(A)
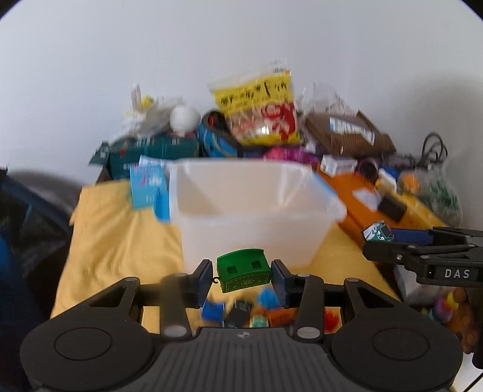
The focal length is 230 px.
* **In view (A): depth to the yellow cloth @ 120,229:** 16 inches
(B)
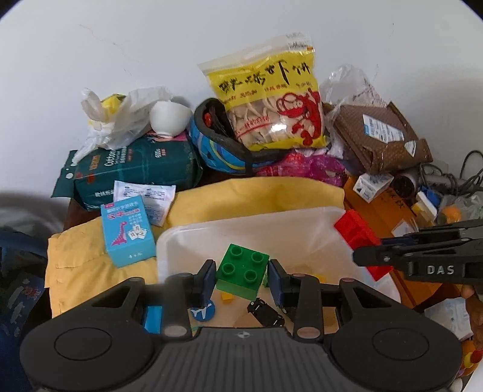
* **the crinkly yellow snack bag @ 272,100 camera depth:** 18 inches
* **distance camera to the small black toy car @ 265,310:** 13 inches
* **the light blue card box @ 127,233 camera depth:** 13 inches
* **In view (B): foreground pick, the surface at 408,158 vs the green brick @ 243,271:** the green brick @ 243,271
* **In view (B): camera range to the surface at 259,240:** 12 inches
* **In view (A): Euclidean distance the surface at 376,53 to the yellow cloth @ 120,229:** 41 inches
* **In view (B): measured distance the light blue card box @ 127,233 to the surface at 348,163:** 20 inches
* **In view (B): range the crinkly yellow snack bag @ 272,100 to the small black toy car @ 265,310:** 17 inches
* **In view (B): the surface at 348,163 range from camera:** 19 inches
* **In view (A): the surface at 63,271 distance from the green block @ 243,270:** 14 inches
